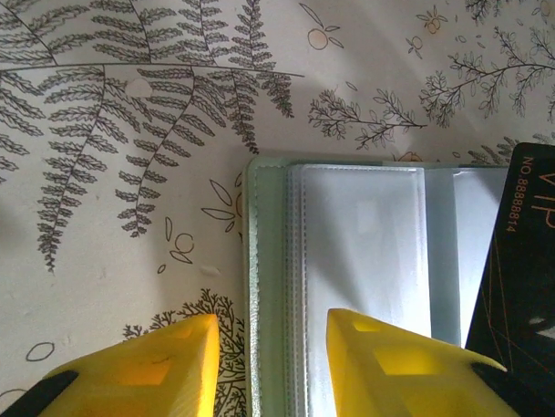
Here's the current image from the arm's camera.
Scanning this image left to right, as in English, would you reach the dark VIP card at (513,321) before or after the centre?
Answer:
after
To hide the dark VIP card at (513,321), which half of the photo should you cover, the left or right?
Answer:
right
